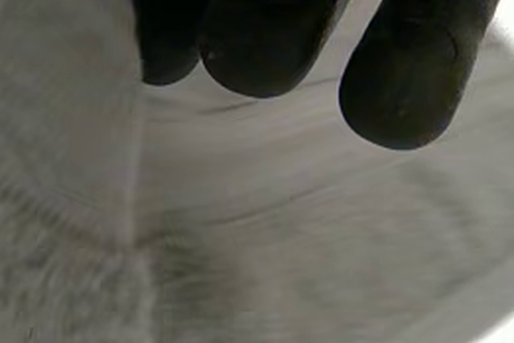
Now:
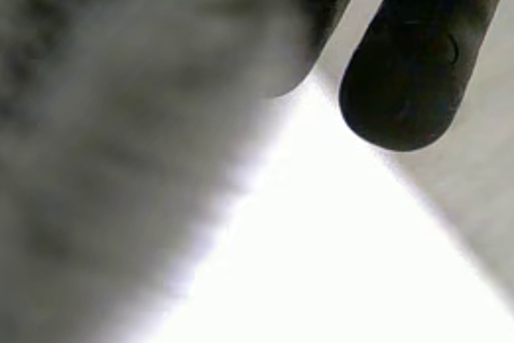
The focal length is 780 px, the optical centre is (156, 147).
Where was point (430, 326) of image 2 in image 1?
out of view
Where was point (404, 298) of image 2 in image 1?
out of view
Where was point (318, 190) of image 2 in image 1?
out of view
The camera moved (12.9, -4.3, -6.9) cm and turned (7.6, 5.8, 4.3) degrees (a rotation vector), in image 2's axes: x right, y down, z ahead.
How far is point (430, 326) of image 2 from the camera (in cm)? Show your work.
Match in image 1: out of view, so can't triangulate
Estimated depth: about 59.6 cm
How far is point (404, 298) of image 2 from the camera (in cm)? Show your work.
Match in image 1: out of view, so can't triangulate
Estimated depth: about 60.2 cm
